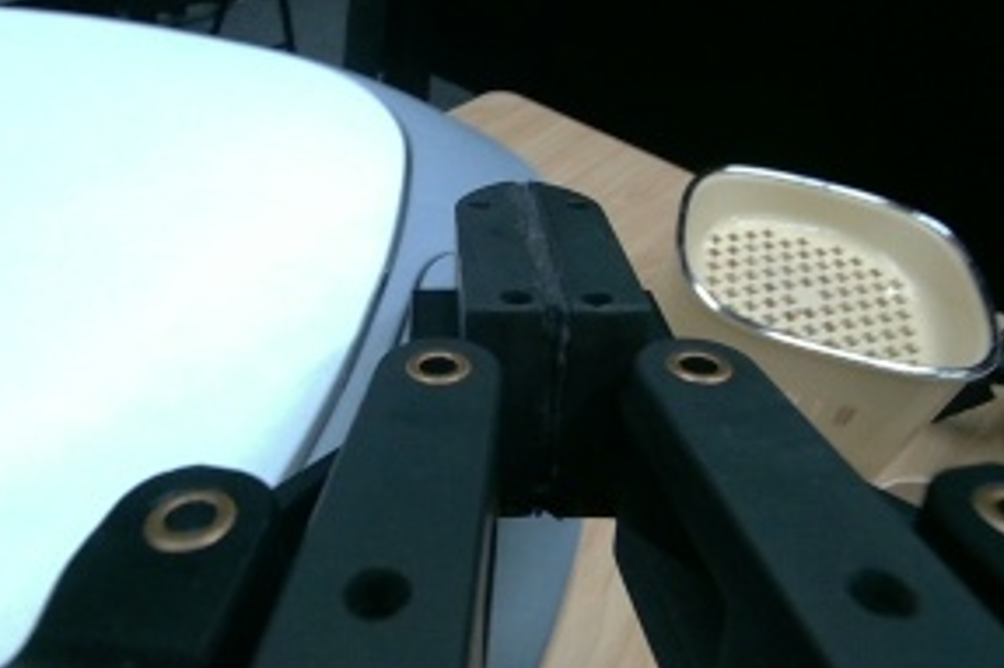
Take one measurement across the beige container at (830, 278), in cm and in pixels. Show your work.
Actual size: about 15.4 cm
Opposite edges: (700, 178), (953, 393)
Size in the image = sqrt((953 - 700)^2 + (393 - 178)^2) = 332 px
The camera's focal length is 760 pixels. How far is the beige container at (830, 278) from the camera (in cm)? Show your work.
Depth = focal length * actual size / size in the image = 760 * 15.4 / 332 = 35.3 cm
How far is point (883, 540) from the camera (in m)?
0.053
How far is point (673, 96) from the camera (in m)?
1.174
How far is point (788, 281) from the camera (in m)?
0.380
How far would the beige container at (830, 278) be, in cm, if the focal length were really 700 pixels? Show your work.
Depth = focal length * actual size / size in the image = 700 * 15.4 / 332 = 32.5 cm
